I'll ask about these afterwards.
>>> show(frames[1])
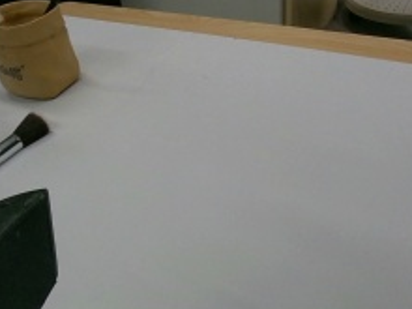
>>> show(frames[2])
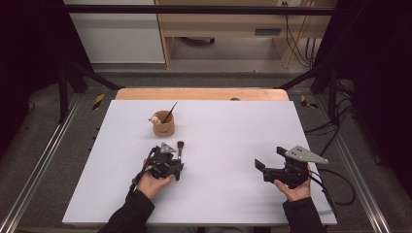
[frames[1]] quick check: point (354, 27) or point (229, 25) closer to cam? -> Point (229, 25)
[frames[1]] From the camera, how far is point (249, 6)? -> 156.0 cm
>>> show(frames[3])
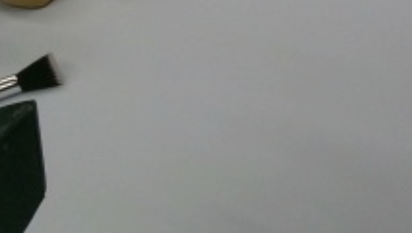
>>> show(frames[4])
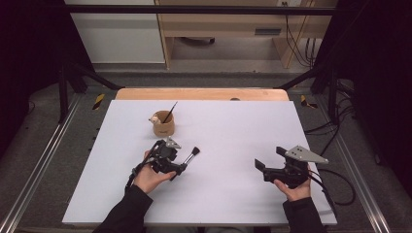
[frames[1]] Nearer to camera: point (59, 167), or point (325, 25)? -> Point (59, 167)
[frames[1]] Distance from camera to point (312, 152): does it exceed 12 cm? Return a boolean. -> True
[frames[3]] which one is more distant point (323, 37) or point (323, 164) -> Point (323, 37)
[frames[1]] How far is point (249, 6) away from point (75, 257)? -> 146.9 cm
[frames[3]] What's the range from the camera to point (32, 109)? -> 8.6 cm
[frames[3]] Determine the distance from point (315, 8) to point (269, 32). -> 5.1 cm
